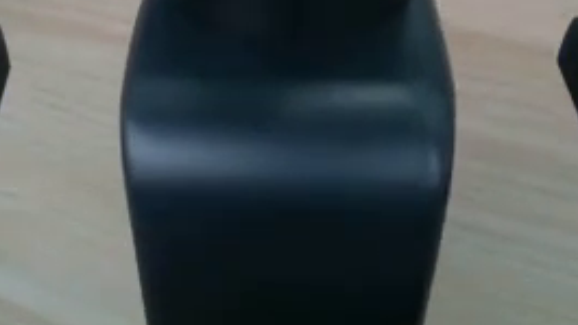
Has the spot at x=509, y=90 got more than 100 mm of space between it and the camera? Yes.
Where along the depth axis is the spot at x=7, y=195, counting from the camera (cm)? Maybe 21 cm.
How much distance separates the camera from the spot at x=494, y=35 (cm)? About 26 cm from the camera.
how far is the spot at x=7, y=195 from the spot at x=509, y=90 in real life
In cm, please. About 16 cm, straight-line.
